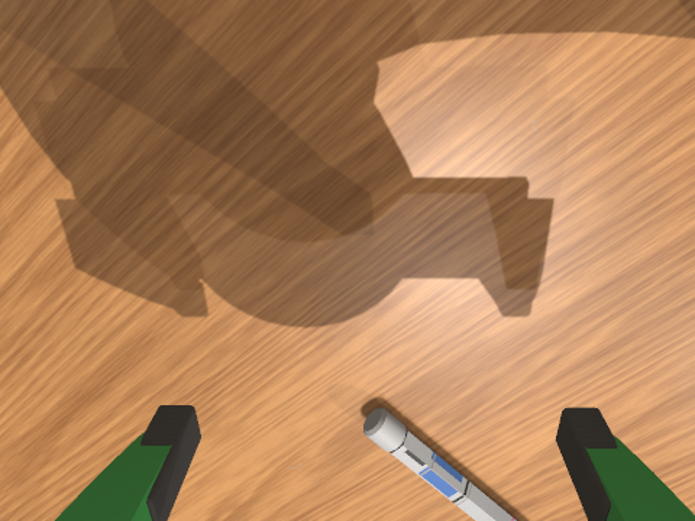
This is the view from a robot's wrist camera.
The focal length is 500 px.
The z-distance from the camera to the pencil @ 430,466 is 6 inches.
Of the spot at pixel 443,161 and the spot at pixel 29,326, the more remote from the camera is the spot at pixel 29,326.
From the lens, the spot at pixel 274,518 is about 7 inches away.
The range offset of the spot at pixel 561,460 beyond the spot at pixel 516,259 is 1 inch.
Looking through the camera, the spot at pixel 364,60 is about 4 inches away.
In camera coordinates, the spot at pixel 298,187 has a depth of 5 inches.
